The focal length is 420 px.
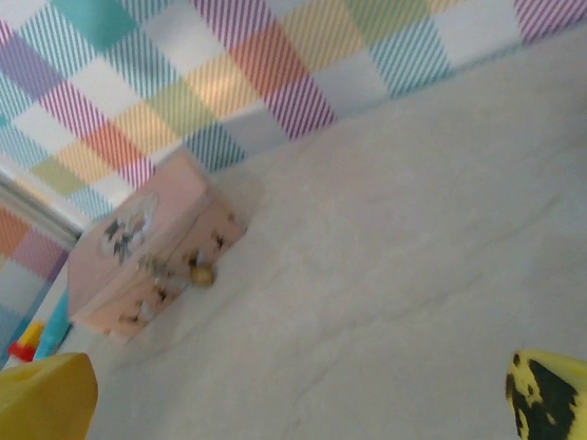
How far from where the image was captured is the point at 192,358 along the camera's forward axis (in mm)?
476

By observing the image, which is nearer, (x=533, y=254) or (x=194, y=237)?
(x=533, y=254)

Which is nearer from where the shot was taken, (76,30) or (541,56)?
(541,56)

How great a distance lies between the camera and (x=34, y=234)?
0.90 m

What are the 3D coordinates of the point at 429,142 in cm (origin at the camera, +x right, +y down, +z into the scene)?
(15.8, -9.0, 48.2)

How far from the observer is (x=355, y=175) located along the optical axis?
519 millimetres

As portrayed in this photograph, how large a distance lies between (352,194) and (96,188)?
0.58 m

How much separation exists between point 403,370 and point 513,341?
0.281 ft

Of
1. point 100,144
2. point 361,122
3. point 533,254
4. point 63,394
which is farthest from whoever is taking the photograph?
point 100,144

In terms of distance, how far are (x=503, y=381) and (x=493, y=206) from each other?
6.33 inches

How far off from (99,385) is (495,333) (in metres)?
0.48

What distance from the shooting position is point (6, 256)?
33.09 inches

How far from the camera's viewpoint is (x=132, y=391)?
496mm

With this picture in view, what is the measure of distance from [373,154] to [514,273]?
0.794 feet

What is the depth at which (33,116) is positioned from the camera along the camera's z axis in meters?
0.72

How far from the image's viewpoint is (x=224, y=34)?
56.2cm

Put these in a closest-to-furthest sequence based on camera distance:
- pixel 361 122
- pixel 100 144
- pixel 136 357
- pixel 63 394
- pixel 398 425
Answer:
pixel 63 394 → pixel 398 425 → pixel 136 357 → pixel 361 122 → pixel 100 144

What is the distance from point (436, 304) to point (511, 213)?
107 mm

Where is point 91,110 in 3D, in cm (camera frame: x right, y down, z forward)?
(-34.0, -18.5, 69.2)

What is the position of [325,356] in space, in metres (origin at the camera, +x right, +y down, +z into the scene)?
(0.030, 0.126, 0.383)

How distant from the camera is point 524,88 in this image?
1.488 ft

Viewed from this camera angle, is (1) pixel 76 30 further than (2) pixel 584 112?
Yes

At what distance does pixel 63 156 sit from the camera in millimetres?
782
